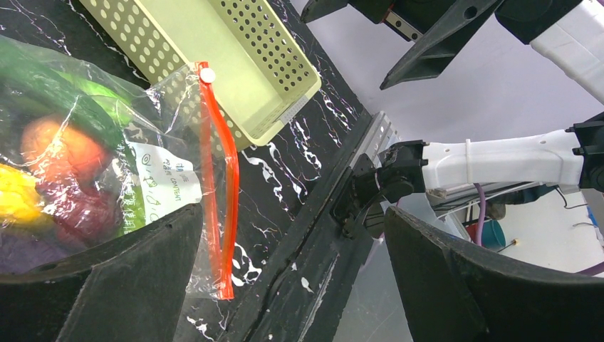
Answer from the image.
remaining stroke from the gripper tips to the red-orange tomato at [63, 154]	81 mm
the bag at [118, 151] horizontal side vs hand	left
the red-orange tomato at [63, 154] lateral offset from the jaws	left: 179 mm
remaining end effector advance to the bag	94 mm
